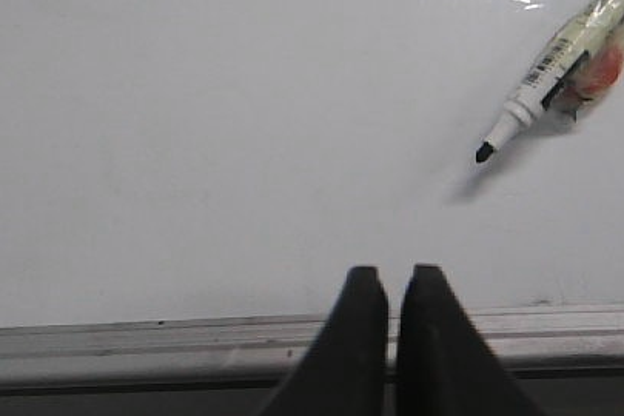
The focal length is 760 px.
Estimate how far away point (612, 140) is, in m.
0.300
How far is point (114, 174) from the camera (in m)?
0.301
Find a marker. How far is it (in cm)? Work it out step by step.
Location: (580, 42)
Edge pixels: (573, 17), (603, 44)
Apparent span = sqrt((603 - 573)^2 + (44 - 17)^2) = 40 px
Physical span: about 1.5 cm
Distance from the camera = focal length * physical span / apparent span = 760 * 1.5 / 40 = 28.5 cm
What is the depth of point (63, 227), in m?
0.295
